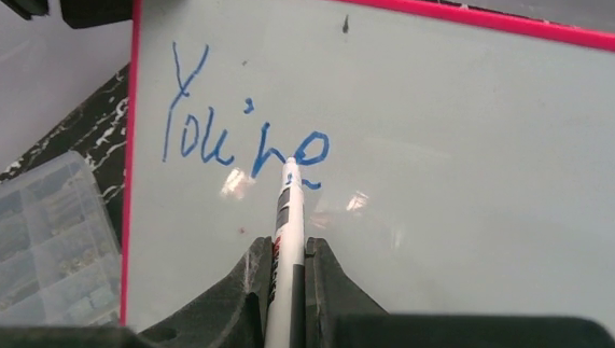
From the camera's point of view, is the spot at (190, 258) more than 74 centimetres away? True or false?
false
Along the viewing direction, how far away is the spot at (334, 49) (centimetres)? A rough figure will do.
22 centimetres
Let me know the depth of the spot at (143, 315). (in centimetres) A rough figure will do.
33 centimetres
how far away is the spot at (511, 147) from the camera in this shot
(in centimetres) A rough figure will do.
19 centimetres
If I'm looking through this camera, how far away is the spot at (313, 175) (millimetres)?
242 millimetres
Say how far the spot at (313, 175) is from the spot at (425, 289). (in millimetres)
79 millimetres
